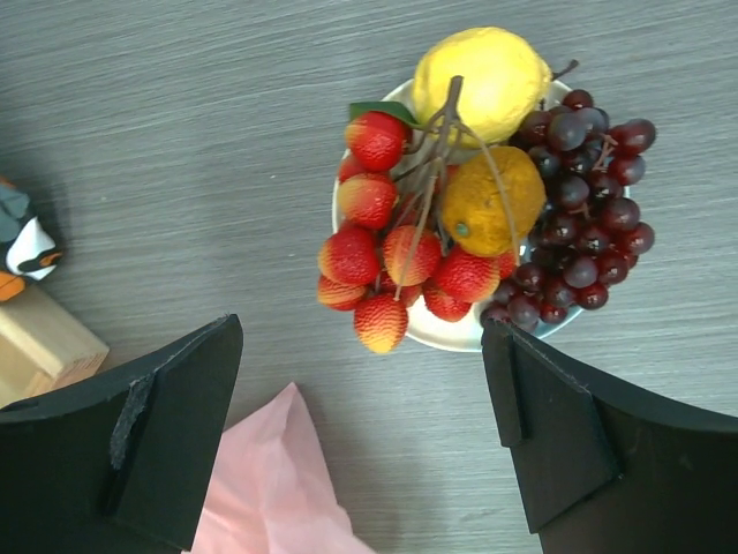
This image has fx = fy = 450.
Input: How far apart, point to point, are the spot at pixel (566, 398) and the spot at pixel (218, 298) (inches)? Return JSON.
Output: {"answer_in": 13.0}
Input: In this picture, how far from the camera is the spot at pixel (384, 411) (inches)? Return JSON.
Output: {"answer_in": 14.3}
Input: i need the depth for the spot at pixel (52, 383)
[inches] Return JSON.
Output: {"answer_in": 13.9}
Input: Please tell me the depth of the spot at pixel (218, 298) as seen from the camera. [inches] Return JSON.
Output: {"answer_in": 14.8}
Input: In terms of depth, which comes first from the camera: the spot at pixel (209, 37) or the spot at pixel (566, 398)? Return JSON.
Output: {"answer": "spot at pixel (566, 398)"}
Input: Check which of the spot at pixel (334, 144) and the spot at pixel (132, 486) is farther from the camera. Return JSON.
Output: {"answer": "spot at pixel (334, 144)"}
